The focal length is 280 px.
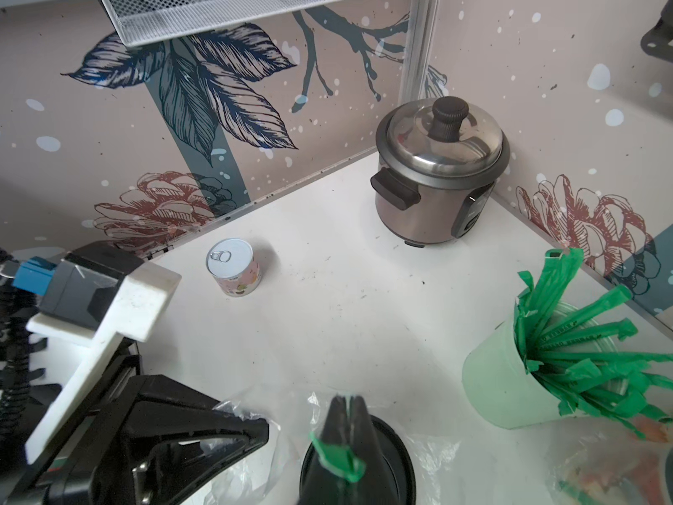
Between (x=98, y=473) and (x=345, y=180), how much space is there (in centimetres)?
58.6

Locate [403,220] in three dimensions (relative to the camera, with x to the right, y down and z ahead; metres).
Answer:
(0.116, -0.051, 0.481)

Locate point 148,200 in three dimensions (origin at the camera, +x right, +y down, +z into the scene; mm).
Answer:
(-355, -93, 549)

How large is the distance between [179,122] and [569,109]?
0.660m

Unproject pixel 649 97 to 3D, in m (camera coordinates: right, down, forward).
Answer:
(0.436, -0.201, 0.373)

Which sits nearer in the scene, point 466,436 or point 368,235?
point 466,436

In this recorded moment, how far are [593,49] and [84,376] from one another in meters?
0.652

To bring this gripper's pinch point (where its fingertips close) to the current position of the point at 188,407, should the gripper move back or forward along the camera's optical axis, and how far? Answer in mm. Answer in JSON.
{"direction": "forward", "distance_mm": 87}

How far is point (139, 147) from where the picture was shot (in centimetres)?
48.4

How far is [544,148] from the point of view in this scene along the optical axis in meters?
0.515

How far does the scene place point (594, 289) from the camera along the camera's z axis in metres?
0.479

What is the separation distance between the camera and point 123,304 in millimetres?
135

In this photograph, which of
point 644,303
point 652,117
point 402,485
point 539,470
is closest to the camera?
point 402,485

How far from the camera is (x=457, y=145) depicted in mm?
396

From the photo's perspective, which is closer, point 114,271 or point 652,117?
point 114,271

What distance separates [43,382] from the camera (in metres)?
0.139

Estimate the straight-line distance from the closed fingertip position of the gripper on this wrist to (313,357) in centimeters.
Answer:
35.9

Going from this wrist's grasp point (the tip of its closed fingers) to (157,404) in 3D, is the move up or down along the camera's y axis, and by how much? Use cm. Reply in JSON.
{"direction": "down", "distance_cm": 3.5}

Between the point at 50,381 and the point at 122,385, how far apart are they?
0.054 m

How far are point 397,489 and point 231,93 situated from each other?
0.568 m

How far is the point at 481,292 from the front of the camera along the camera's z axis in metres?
0.485

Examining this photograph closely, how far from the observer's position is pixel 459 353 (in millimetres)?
432

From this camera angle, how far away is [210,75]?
0.472 meters

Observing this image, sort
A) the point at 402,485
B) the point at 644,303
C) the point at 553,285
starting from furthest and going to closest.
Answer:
the point at 644,303, the point at 553,285, the point at 402,485

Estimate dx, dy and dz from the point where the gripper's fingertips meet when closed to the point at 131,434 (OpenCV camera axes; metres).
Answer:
(-0.110, 0.038, 0.056)

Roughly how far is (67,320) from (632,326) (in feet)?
1.404
